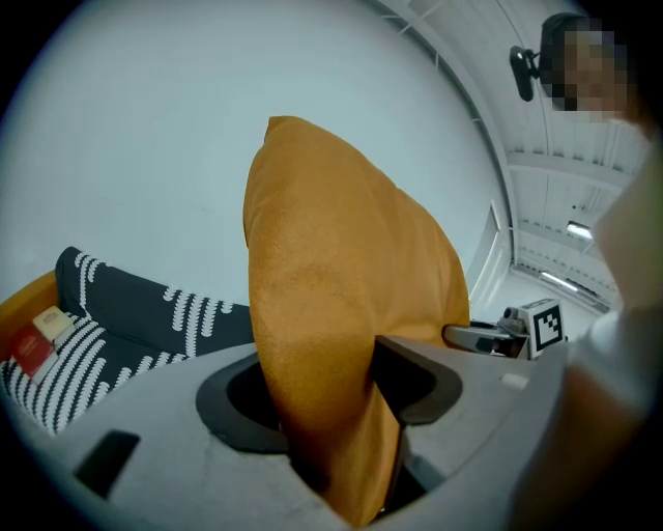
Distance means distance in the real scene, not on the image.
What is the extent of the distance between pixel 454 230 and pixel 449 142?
2.466 feet

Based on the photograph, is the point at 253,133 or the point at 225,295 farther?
the point at 225,295

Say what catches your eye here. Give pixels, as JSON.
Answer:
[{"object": "fabric", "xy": [332, 342]}, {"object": "black-and-white patterned cover", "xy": [136, 312]}]

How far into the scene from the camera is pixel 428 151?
817 mm

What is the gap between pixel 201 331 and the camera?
1.768 feet

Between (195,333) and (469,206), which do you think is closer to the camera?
(195,333)

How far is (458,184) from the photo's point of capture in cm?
104.4

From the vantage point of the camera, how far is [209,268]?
0.567 meters

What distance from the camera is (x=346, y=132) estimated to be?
0.602 meters

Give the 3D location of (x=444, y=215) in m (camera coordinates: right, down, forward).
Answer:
(0.904, -0.382, 1.065)

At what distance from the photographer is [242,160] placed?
1.602ft

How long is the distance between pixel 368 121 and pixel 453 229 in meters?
1.139

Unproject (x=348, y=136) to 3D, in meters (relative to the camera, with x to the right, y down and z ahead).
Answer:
(0.078, -0.592, 0.612)

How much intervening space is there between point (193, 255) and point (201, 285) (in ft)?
0.454

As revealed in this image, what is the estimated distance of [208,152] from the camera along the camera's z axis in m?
0.423

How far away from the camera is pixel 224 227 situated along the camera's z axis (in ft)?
1.789

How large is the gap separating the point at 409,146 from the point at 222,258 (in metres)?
1.160

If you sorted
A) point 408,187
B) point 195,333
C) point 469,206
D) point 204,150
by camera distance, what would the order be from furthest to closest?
point 469,206, point 408,187, point 195,333, point 204,150
